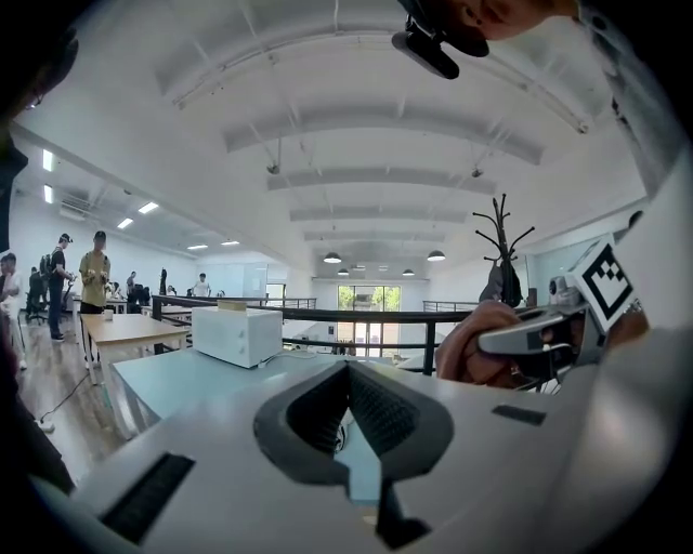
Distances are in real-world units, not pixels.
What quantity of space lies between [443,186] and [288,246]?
4.59 m

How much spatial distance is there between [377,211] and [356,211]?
598 millimetres

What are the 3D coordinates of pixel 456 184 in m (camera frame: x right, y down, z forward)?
(2.602, -2.226, 3.090)

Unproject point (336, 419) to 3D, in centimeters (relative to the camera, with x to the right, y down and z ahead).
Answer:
(-0.6, 8.9, 8.5)

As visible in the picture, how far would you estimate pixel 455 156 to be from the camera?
2.40 metres

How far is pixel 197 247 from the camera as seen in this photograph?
4.56 meters

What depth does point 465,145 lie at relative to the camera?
2.06 metres

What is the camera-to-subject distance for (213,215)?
87.84 inches

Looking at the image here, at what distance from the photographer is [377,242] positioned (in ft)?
19.67

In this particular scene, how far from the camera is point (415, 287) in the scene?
6.17 metres

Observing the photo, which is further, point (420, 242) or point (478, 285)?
point (420, 242)

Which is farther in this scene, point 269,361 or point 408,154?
point 408,154

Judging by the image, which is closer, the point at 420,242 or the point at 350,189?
the point at 350,189

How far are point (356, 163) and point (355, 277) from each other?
13.430ft

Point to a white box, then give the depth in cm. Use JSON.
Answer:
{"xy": [236, 334], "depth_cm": 64.5}

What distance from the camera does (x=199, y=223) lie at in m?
2.01

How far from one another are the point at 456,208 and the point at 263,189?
514.2cm

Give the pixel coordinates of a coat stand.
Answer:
(500, 243)

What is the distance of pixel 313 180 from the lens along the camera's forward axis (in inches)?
132.07
